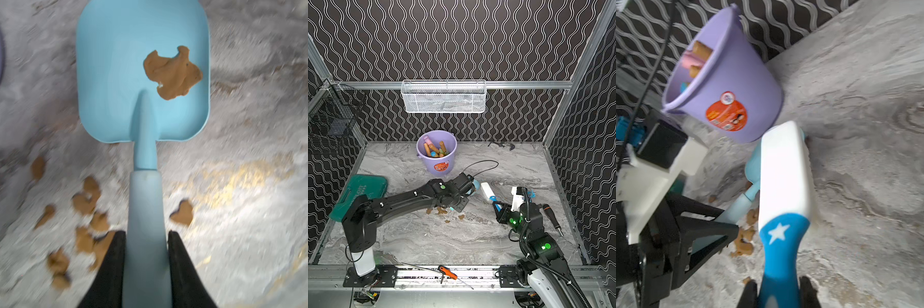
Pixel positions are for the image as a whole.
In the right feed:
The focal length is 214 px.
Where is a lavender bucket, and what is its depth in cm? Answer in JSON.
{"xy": [733, 92], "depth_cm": 38.2}
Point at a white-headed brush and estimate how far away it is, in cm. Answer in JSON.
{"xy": [784, 181], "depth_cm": 13.5}
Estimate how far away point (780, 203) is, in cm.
12.3
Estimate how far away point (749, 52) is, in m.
0.401
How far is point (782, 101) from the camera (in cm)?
48.1
